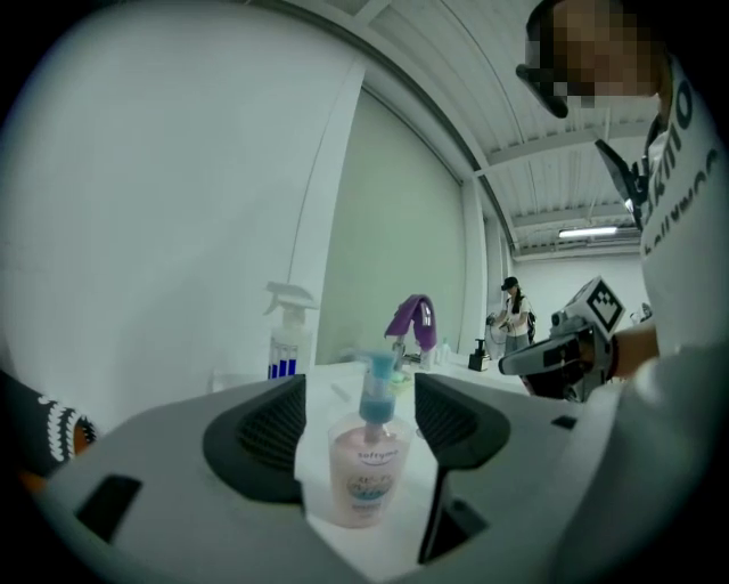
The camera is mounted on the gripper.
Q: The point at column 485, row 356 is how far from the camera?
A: The point at column 485, row 356 has a depth from the camera of 635 mm.
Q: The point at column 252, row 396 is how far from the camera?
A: The point at column 252, row 396 has a depth from the camera of 61 mm.
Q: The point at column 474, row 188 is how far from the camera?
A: The point at column 474, row 188 has a depth from the camera of 1575 mm.
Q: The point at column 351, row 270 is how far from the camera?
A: The point at column 351, row 270 has a depth from the camera of 723 mm.
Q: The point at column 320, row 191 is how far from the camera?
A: The point at column 320, row 191 has a depth from the camera of 446 mm.
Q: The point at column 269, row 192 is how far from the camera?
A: The point at column 269, row 192 has a depth from the camera of 361 mm.
